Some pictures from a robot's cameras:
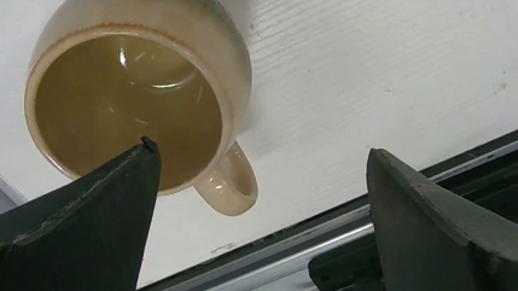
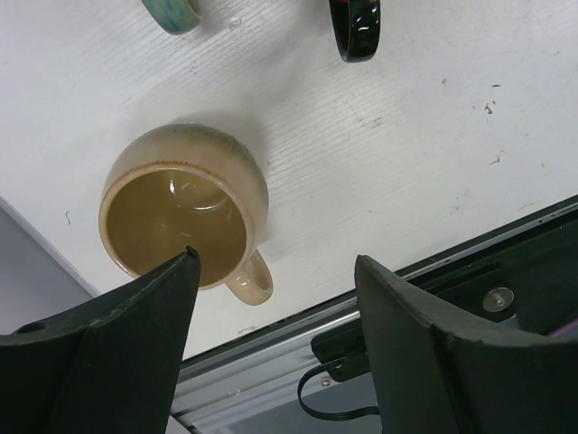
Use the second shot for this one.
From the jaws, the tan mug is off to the left as seen in the photo.
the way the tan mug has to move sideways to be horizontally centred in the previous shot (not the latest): right.
